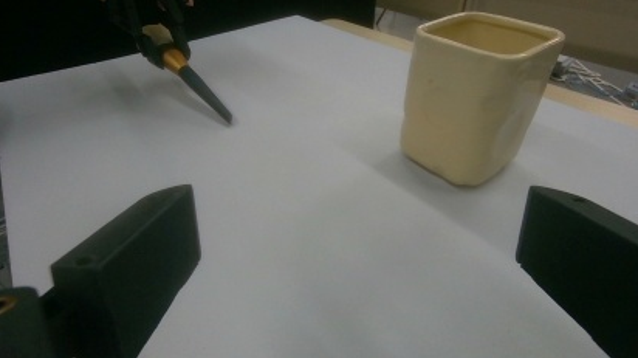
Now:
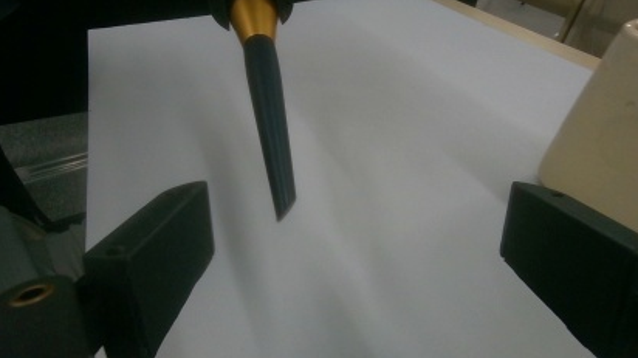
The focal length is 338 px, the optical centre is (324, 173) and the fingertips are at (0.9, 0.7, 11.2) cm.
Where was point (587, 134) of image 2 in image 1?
[417, 107]
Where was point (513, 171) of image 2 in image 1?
[385, 147]
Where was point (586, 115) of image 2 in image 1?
[412, 94]
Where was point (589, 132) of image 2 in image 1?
[417, 106]
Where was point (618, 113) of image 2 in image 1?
[426, 89]
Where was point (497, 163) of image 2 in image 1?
[373, 144]
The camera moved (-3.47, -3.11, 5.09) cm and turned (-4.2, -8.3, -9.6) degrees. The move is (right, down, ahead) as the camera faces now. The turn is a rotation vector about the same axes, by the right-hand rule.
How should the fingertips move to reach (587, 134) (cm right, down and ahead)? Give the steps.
Match in image 1: (417, 107)
Lens distortion: small
With the camera's turn undone = (417, 107) rotated by (4.2, 8.3, 9.6) degrees = (487, 99)
Shift in x = 487 − 587 = -100 px
Pixels from centre = 487 − 324 = 163 px
Depth = (focal length × move right − pixels from centre × move ahead) ÷ shift = (338 × (-3.47) − 163 × 5.09) ÷ (-100) = (-1172.86 − 829.67) ÷ (-100) = -2002.53 ÷ (-100) = 20.0 cm
Right of the camera ≈ 15.7 cm
Down from the camera ≈ -2.4 cm
From the fingertips = (right, down, depth) − fingertips = (15.7, -2.4, 20.0) − (0.9, 0.7, 11.2) = (14.8, -3.1, 8.8) cm
Between the fingers? no
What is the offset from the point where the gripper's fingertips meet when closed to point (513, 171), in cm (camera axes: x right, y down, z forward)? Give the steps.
Match in image 1: (385, 147)
Lens distortion: small
With the camera's turn undone = (385, 147) rotated by (4.2, 8.3, 9.6) degrees = (444, 136)
Shift in x = 444 − 513 = -69 px
Pixels from centre = 444 − 324 = 120 px
Depth = (focal length × move right − pixels from centre × move ahead) ÷ shift = (338 × (-3.47) − 120 × 5.09) ÷ (-69) = (-1172.86 − 610.8) ÷ (-69) = -1783.66 ÷ (-69) = 25.9 cm
Right of the camera = (x − centre x) × depth ÷ focal length = (513 − 324) × 25.9 ÷ 338 = 14.5 cm
Down from the camera = (y − centre y) × depth ÷ focal length = (171 − 173) × 25.9 ÷ 338 = -0.2 cm
From the fingertips = (right, down, depth) − fingertips = (14.5, -0.2, 25.9) − (0.9, 0.7, 11.2) = (13.6, -0.9, 14.7) cm
Between the fingers? no
